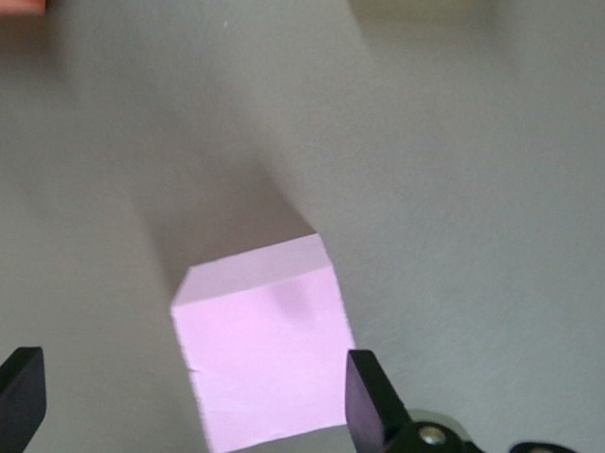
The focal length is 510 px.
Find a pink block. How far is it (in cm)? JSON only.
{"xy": [259, 317], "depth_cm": 17.7}
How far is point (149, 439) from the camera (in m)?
0.253
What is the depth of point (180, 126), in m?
0.239
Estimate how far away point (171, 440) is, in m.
0.253
